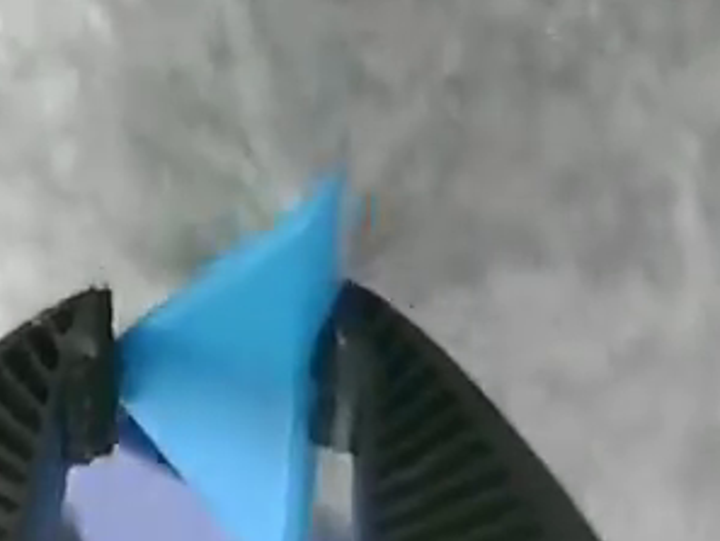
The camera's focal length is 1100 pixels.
**Question:** Who is nearer to the camera, pixel (x=583, y=253) or pixel (x=408, y=437)?
**Answer:** pixel (x=408, y=437)

**Question:** Who is nearer to the camera, pixel (x=127, y=486) or pixel (x=272, y=297)?
**Answer:** pixel (x=272, y=297)

**Question:** Who is nearer to the camera, pixel (x=90, y=420) or pixel (x=425, y=30)?
**Answer:** pixel (x=90, y=420)

